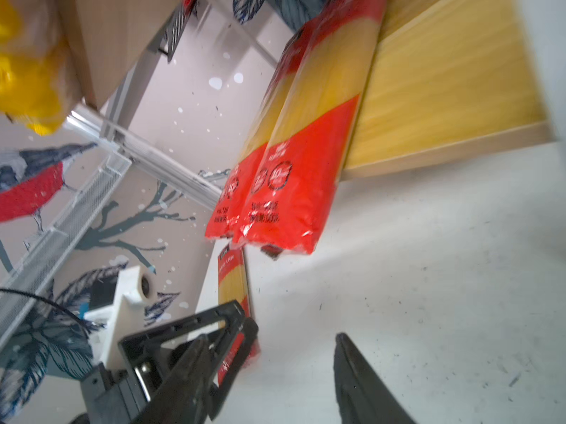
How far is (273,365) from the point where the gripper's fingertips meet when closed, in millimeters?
292

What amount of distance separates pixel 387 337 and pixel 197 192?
29.24 inches

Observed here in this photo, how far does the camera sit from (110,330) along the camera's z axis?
0.18m

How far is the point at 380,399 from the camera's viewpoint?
65 mm

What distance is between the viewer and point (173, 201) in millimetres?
786

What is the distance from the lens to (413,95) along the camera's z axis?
0.459 ft

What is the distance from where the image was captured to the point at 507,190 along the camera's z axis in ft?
0.75

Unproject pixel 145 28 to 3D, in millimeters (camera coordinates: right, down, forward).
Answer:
(-136, -170, 227)

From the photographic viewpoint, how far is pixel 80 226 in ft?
1.78

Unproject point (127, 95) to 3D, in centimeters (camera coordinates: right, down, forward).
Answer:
(-39.9, -28.0, 58.8)

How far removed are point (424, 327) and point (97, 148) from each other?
0.87 metres

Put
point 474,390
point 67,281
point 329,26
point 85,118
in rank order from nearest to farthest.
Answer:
point 474,390 < point 329,26 < point 67,281 < point 85,118

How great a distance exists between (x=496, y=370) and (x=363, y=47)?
0.25 metres

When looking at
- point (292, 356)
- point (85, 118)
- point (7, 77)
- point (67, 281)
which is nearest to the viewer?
point (7, 77)

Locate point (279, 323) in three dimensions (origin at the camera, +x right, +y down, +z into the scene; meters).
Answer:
(-0.007, 0.163, 0.373)

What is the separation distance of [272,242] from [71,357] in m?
0.61

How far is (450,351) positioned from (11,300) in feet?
2.27

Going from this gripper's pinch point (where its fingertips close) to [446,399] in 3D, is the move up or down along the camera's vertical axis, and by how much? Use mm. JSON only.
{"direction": "down", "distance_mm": 89}

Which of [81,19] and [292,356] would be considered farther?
[292,356]

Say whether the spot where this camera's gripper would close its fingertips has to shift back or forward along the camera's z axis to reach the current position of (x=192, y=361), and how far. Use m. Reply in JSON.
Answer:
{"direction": "back", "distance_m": 0.019}

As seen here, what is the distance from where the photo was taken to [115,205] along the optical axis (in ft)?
2.16

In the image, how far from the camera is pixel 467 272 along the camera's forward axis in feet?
0.73

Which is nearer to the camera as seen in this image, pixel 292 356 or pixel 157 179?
pixel 292 356

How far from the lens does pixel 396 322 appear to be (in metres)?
0.25

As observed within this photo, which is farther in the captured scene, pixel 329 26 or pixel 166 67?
pixel 166 67

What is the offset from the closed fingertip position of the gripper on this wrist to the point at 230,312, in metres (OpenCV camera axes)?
(-0.033, 0.019, 0.077)

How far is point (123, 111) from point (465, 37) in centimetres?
74.8
